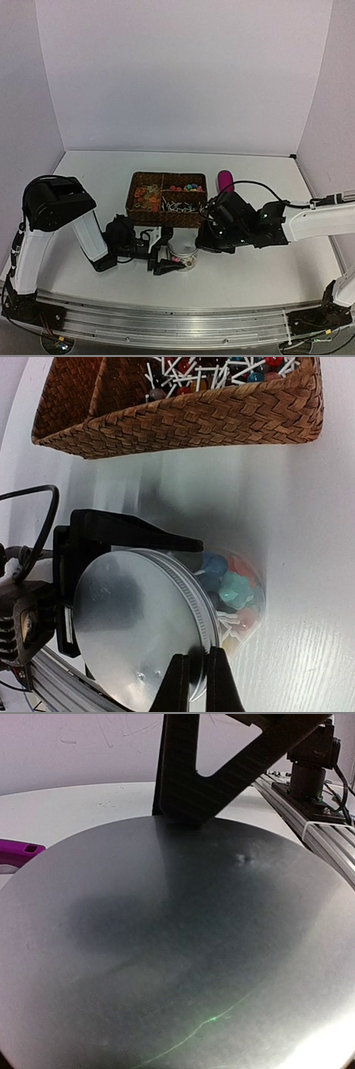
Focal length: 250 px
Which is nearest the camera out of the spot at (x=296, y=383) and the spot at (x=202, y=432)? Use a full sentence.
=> Between the spot at (x=296, y=383) and the spot at (x=202, y=432), the lens is nearest to the spot at (x=296, y=383).
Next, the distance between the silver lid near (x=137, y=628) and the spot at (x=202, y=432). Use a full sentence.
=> The vector from the silver lid near (x=137, y=628) to the spot at (x=202, y=432) has a length of 13.1 cm.
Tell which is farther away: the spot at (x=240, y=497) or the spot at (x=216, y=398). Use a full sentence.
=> In this photo, of the spot at (x=240, y=497) and the spot at (x=216, y=398), the more distant one is the spot at (x=240, y=497).
